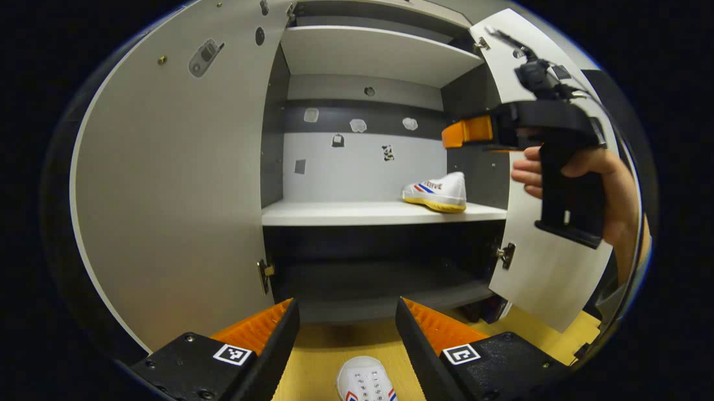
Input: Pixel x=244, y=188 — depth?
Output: About 20.7 cm from the camera.
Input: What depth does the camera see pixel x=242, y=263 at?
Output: Estimated at 19.1 cm.
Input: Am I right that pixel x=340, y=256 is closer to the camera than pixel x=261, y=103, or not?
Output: no
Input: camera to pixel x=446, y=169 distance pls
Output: It's roughly 59.8 cm from the lens.
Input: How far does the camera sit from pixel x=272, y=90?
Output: Maybe 34.7 cm.
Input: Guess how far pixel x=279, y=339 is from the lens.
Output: Approximately 8.3 cm.
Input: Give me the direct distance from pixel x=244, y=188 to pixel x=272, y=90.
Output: About 28.8 cm, straight-line.
